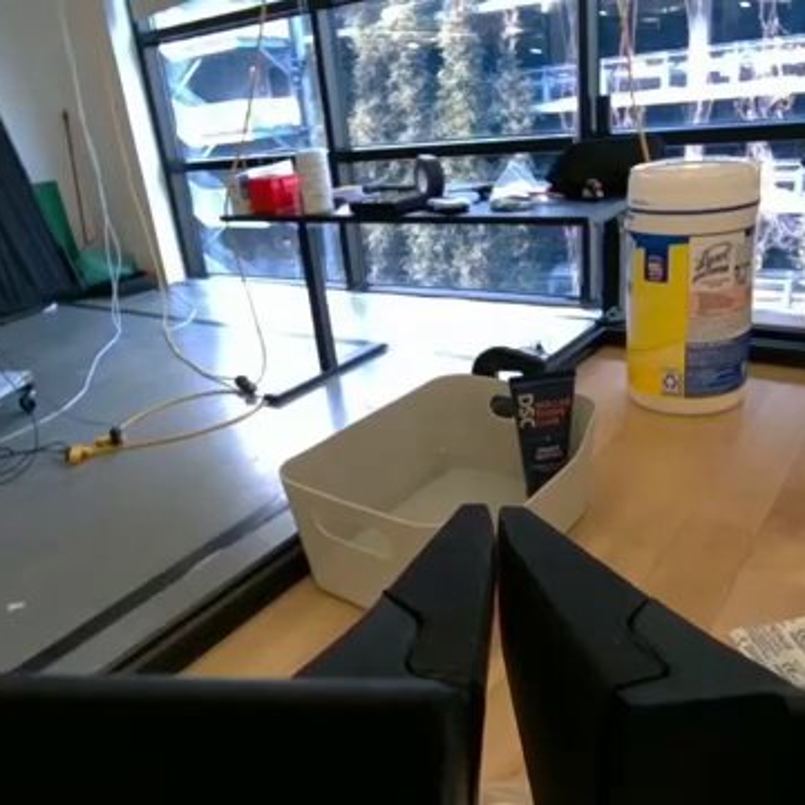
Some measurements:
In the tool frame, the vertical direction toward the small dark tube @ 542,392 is down.
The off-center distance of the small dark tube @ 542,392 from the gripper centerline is 6.9 cm right.
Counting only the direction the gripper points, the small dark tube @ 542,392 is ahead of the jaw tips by 36.7 cm.
